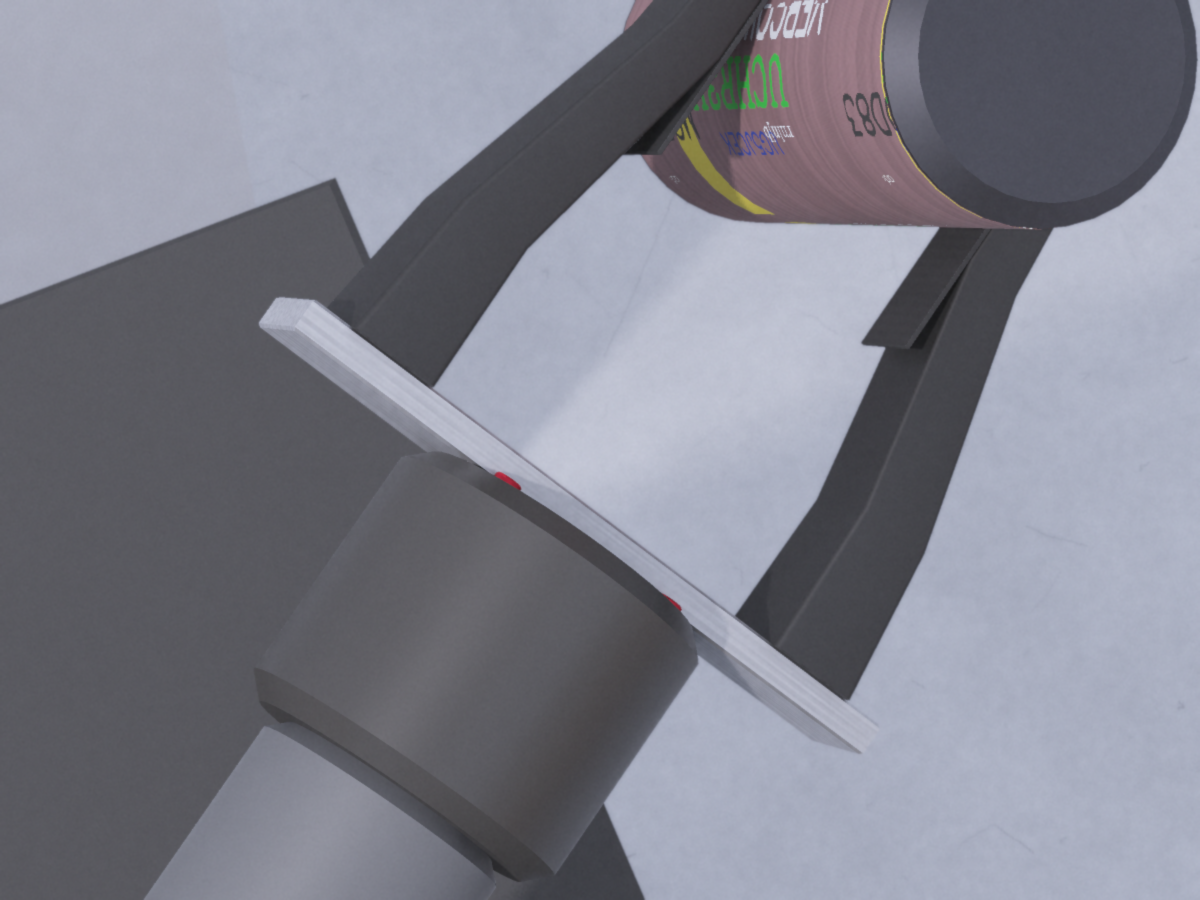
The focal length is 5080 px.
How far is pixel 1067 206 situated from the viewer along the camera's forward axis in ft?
2.581

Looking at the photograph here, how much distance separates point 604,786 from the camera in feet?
2.685

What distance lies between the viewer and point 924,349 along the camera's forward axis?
33.22 inches

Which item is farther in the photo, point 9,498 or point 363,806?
point 9,498

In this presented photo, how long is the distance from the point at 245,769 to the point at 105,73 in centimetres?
46.1

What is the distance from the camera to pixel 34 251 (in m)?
1.326

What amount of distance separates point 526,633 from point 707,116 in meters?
0.107

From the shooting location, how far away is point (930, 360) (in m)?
0.841

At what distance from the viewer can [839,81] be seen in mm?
797

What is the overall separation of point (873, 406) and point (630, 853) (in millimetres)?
859

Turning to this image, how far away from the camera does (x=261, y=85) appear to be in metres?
1.800

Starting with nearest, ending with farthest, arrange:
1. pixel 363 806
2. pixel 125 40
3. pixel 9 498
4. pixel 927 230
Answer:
1. pixel 363 806
2. pixel 9 498
3. pixel 125 40
4. pixel 927 230

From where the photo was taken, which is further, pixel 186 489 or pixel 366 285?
pixel 186 489

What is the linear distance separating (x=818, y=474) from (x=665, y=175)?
0.855 m

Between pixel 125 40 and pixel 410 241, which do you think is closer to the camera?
pixel 410 241

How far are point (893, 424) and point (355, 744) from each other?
0.358 ft

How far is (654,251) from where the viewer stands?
5.827ft

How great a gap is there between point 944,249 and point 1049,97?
73 mm

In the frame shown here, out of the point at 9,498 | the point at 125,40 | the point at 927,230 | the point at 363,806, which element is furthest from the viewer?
the point at 927,230

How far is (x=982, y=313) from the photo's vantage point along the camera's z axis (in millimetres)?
844

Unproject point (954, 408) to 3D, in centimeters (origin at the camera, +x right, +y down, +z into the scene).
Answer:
(5.9, -0.7, 84.2)

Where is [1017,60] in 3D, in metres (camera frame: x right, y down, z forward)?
(0.064, -0.060, 0.782)

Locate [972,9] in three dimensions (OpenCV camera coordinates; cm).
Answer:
(5.7, -6.8, 77.9)
